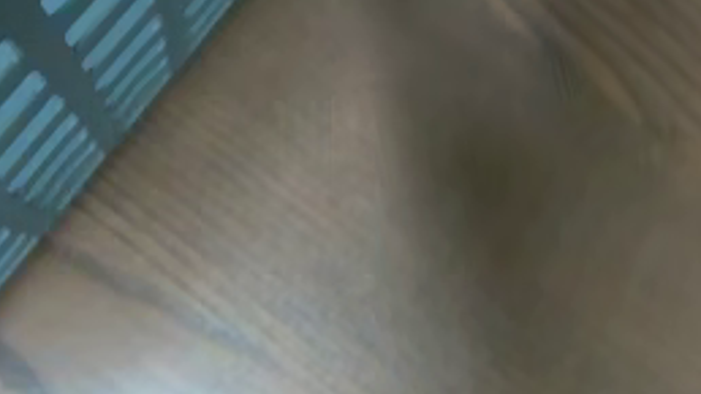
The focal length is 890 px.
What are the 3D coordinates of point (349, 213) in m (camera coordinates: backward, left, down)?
(-0.387, -0.001, 0.007)

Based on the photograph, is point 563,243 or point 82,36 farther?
point 563,243

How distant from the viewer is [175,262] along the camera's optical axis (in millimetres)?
381

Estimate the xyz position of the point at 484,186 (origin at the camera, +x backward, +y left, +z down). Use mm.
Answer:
(-391, -60, -5)

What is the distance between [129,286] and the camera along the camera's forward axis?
37.9cm

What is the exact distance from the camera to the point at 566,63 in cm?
40.3

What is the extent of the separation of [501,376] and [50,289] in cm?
18.3

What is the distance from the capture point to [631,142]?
0.397m

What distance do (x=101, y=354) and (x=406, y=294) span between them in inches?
4.77

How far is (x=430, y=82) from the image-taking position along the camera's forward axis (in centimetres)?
39.8

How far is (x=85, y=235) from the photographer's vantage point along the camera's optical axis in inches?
15.03

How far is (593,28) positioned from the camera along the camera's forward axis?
0.406 meters

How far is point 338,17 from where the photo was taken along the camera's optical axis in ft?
1.318

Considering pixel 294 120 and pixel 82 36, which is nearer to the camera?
pixel 82 36

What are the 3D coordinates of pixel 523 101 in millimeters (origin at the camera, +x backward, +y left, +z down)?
(-398, -79, -43)

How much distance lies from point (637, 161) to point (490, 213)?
0.075 meters

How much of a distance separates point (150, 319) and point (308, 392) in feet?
0.225

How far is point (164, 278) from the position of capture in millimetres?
380

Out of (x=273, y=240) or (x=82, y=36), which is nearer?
(x=82, y=36)

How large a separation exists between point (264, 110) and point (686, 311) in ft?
0.679

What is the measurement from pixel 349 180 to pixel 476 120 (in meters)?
0.063
